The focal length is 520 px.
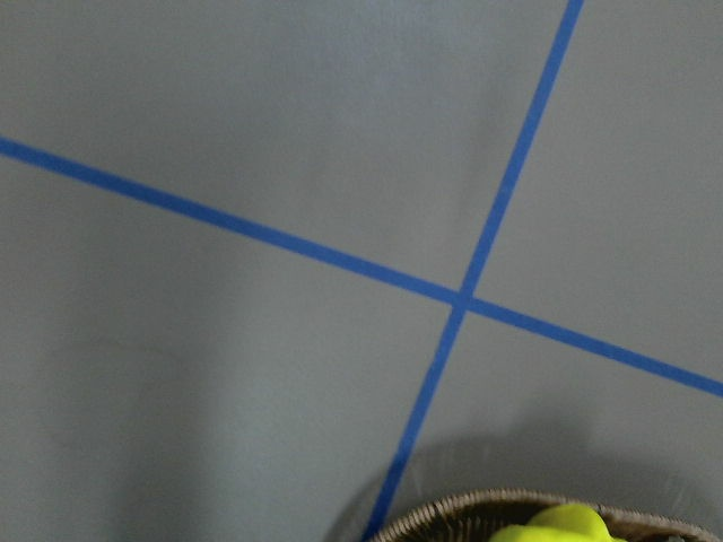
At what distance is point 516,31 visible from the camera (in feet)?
1.089

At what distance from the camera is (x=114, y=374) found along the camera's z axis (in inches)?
12.29

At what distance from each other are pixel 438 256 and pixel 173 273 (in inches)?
6.48

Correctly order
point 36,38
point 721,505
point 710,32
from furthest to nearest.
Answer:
1. point 721,505
2. point 710,32
3. point 36,38

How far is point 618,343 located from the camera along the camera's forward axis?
359 millimetres

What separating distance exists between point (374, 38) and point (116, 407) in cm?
27.3

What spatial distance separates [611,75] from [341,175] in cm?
19.2

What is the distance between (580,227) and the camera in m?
0.348

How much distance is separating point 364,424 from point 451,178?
167mm

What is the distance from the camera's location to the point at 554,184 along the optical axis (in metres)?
0.343

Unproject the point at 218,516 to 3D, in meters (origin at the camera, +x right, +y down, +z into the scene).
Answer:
(-0.090, 0.156, 0.327)

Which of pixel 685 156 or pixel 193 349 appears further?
pixel 685 156

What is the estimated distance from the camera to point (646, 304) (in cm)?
36.0

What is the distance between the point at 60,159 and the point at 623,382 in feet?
1.269

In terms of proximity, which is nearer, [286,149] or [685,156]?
[286,149]

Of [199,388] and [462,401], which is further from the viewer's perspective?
[462,401]

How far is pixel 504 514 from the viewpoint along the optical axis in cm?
32.1

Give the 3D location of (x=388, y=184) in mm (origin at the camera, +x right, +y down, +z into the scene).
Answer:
(16, -53, 327)

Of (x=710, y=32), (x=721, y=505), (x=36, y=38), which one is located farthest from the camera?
(x=721, y=505)

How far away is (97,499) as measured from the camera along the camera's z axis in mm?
316

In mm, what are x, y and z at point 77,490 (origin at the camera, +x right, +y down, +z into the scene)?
(-172, 134, 314)

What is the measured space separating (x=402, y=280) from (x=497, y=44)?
0.530 feet

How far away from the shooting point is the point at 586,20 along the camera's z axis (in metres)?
0.338
